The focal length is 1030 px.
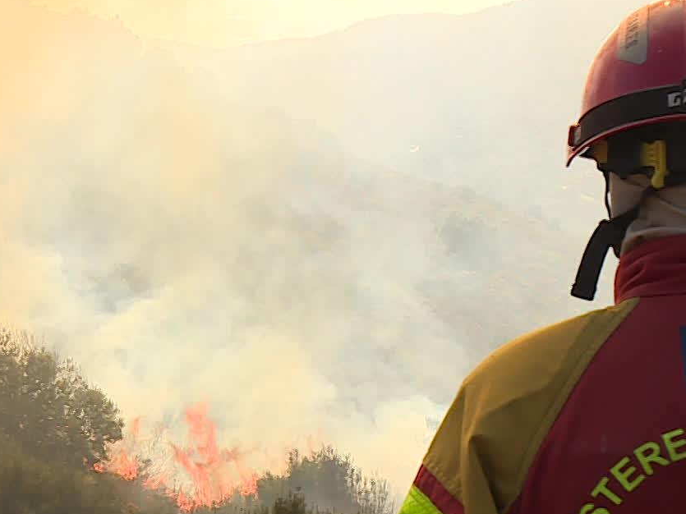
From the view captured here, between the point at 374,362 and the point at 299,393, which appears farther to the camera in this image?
the point at 374,362

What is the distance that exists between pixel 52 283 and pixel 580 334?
32.2 m

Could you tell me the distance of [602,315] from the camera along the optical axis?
1.50m

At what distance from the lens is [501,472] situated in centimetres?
143

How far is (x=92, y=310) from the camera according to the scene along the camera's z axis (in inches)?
1304

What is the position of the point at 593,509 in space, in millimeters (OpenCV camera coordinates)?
(346, 349, 1390)

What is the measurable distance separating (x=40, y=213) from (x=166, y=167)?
10736 millimetres

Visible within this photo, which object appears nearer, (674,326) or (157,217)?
(674,326)

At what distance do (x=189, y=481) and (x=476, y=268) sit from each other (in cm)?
5688

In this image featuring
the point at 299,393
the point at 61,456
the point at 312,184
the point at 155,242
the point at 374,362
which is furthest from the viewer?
the point at 312,184

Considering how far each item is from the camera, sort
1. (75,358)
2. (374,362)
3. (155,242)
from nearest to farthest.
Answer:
(75,358)
(155,242)
(374,362)

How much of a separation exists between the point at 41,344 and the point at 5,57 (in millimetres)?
13589

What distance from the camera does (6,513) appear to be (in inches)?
492

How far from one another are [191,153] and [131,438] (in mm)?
26757

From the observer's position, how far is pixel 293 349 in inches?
1539

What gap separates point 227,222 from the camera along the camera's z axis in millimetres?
47682

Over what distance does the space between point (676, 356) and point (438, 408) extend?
45.0 meters

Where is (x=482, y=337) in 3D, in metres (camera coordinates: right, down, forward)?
(8.97, 5.20, 65.44)

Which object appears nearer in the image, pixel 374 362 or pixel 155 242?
pixel 155 242

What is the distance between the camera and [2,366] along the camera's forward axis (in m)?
18.0

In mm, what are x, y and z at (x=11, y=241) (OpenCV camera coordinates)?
(-10162, -441, 32111)

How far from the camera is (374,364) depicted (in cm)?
4844

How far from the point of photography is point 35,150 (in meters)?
38.1
